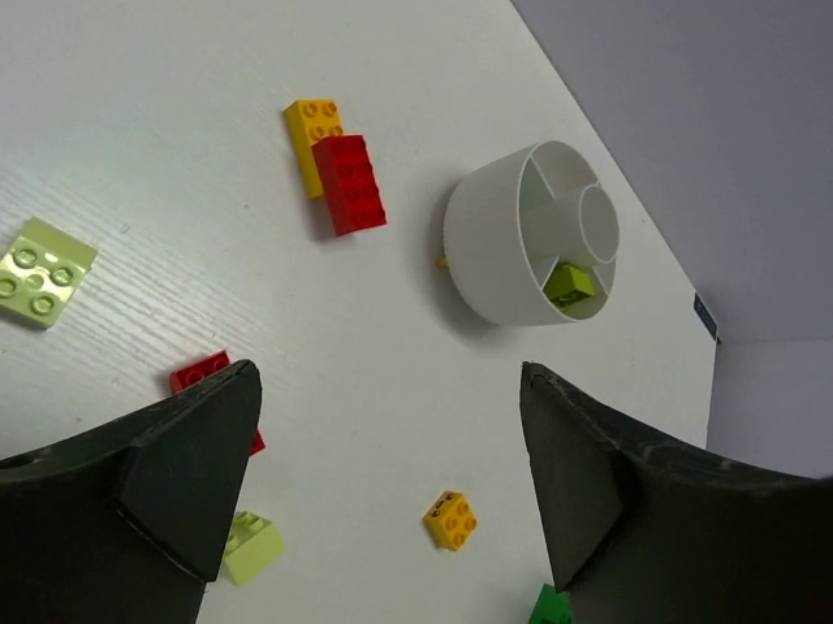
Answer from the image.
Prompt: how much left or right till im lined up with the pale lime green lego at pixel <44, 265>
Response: 0.165 m left, more or less.

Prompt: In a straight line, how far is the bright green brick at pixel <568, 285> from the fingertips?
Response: 0.273 m away.

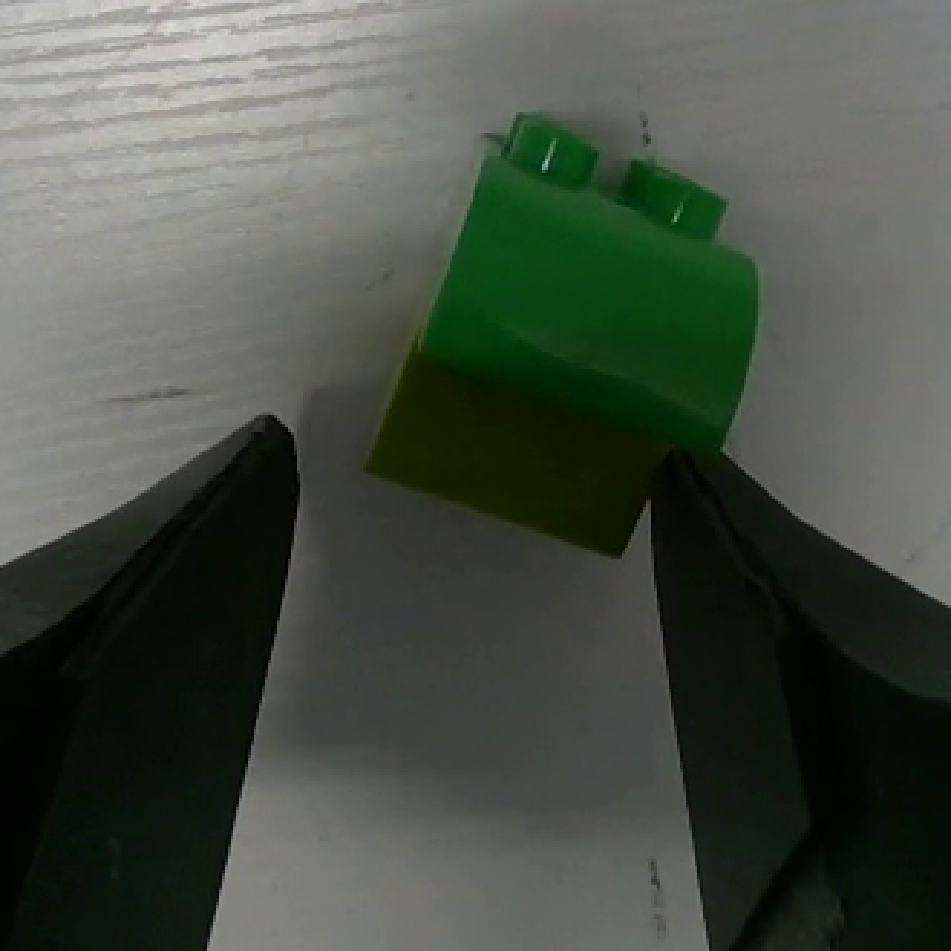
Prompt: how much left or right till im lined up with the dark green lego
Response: 0.013 m right, more or less.

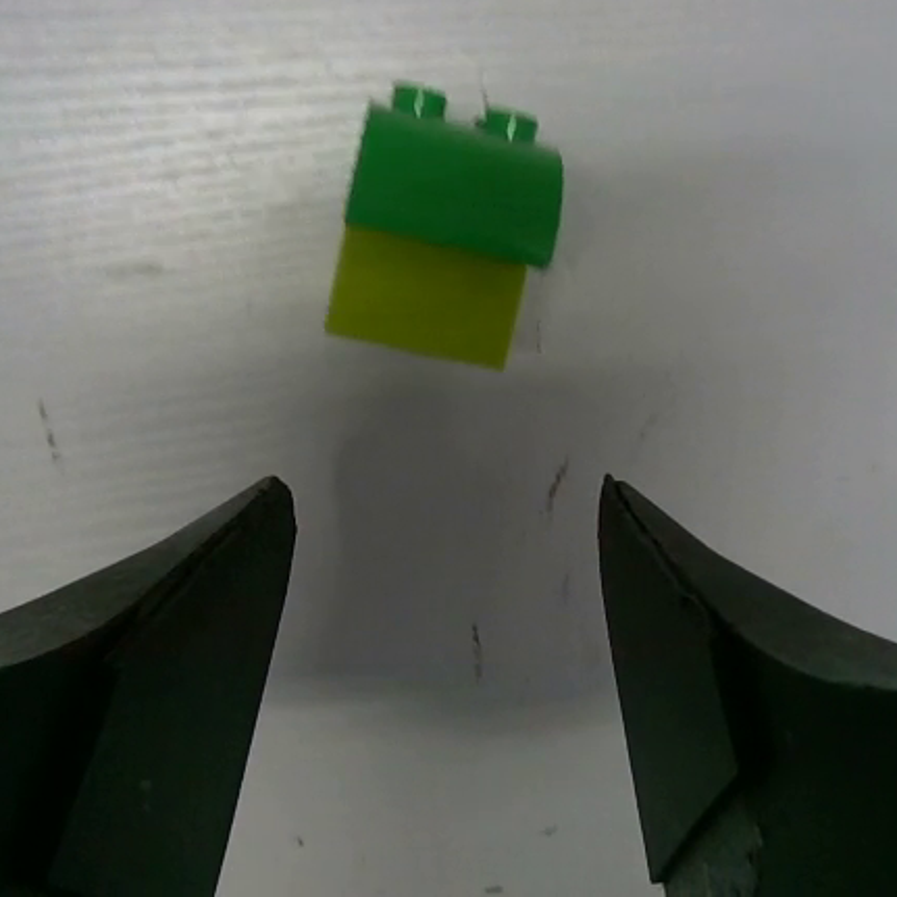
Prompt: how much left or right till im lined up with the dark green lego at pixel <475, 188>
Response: 0.006 m right, more or less.

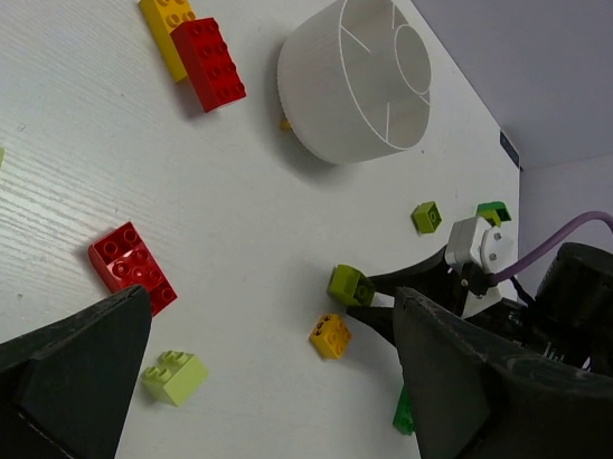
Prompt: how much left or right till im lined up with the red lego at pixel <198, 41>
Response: 0.061 m left, more or less.

